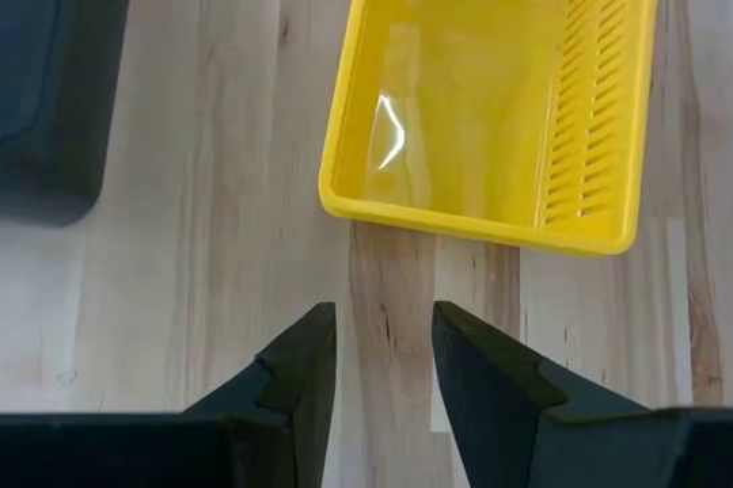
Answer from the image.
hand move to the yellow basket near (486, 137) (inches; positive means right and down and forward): 2.4, -1.2, 5.5
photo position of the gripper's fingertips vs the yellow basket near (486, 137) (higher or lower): lower
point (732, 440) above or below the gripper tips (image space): below
